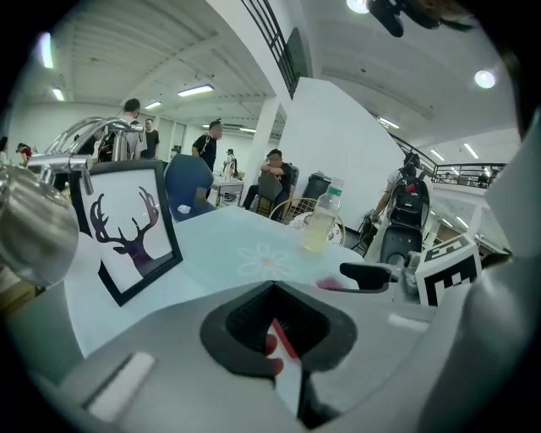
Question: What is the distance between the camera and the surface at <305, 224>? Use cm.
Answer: Depth: 93.6cm.

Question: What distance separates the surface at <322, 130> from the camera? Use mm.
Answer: Depth: 2457mm.

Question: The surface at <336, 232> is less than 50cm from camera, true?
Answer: no

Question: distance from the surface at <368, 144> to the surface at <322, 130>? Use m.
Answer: Somewhere around 1.100m.

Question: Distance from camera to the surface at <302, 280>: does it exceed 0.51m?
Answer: no

